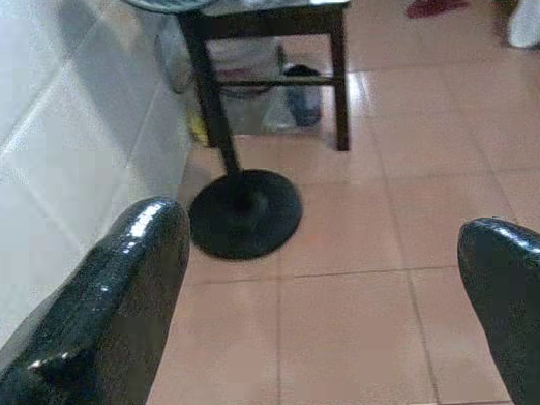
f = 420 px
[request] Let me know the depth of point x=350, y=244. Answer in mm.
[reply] 937
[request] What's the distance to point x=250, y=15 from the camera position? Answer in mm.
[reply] 888
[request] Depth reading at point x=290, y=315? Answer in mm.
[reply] 856
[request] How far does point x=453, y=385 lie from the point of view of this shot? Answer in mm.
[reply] 735
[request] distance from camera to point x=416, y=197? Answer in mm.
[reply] 1001
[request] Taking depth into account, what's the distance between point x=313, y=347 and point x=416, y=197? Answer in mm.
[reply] 439
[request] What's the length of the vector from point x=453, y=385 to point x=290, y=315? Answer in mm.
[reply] 327
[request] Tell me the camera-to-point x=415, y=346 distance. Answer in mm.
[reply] 786
